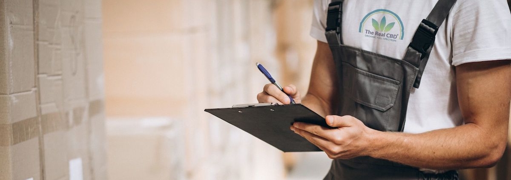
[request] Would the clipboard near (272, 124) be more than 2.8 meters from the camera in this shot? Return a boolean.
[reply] False
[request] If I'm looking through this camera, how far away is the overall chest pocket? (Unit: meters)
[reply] Roughly 1.65 meters
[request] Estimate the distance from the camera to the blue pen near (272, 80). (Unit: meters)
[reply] Roughly 1.62 meters
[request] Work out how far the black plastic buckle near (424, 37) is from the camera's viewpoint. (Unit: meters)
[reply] Roughly 1.54 meters
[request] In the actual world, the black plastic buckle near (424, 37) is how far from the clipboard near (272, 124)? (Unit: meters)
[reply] Roughly 0.38 meters
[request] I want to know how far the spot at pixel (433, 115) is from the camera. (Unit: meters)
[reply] Roughly 1.61 meters
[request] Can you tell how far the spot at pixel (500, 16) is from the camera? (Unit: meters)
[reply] Roughly 1.47 meters
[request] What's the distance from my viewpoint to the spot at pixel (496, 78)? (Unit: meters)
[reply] Roughly 1.50 meters
